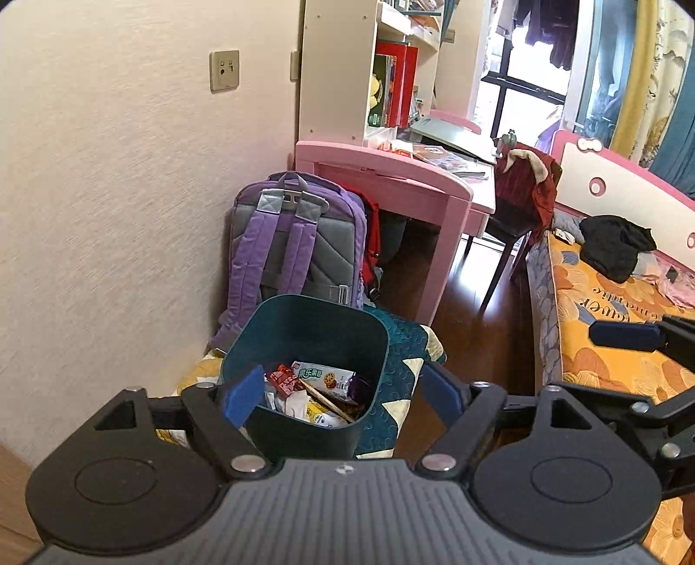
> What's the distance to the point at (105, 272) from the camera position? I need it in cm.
44.4 cm.
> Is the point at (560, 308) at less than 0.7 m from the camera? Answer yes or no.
No.
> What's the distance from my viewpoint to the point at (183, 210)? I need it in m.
0.586 m.
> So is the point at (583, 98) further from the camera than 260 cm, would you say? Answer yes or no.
No.
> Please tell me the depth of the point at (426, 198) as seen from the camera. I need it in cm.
80.9 cm.
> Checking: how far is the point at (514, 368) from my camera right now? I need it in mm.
1291 mm.
